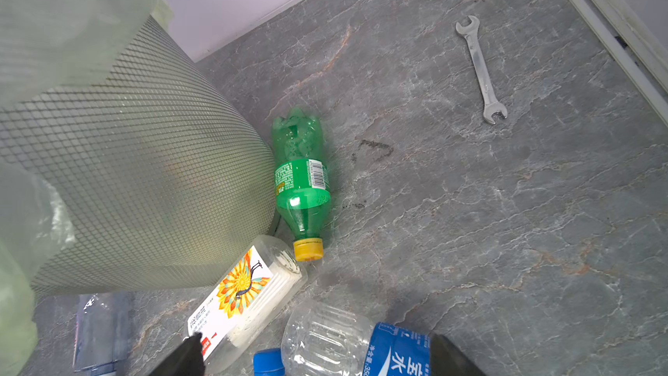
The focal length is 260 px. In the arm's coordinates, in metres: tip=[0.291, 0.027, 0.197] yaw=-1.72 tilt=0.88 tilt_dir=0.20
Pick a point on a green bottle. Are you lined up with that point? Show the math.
Green bottle: pixel (302, 182)
Spot straight below the gripper: (380, 321)
Gap right in the picture: about -0.065 m
Gap up in the picture: about 0.126 m
Picture right, in the arm's axes = (cos(yaw), sin(yaw)) = (cos(-1.72), sin(-1.72)) = (-0.149, -0.989)
Picture up, in the arm's axes = (-sin(yaw), cos(yaw)) = (0.989, -0.149)
Move = gap right * picture right + gap up * picture up = -0.065 * (-0.149, -0.989) + 0.126 * (0.989, -0.149) = (0.134, 0.046) m
New position = tip + move = (0.291, 0.027) + (0.134, 0.046) = (0.425, 0.073) m
Distance to move = sqrt(0.134^2 + 0.046^2) = 0.142 m
Lined up (within 0.02 m)? 0.142 >= 0.02, so no
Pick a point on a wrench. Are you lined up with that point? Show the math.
Wrench: pixel (468, 31)
Spot straight below the gripper: (380, 321)
Gap right in the picture: about 0.124 m
Gap up in the picture: about 0.294 m
Picture right, in the arm's axes = (cos(yaw), sin(yaw)) = (cos(-1.72), sin(-1.72)) = (-0.149, -0.989)
Picture up, in the arm's axes = (-sin(yaw), cos(yaw)) = (0.989, -0.149)
Move = gap right * picture right + gap up * picture up = 0.124 * (-0.149, -0.989) + 0.294 * (0.989, -0.149) = (0.272, -0.166) m
New position = tip + move = (0.291, 0.027) + (0.272, -0.166) = (0.563, -0.139) m
Distance to move = sqrt(0.272^2 + (-0.166)^2) = 0.319 m
Lined up (within 0.02 m)? 0.319 >= 0.02, so no
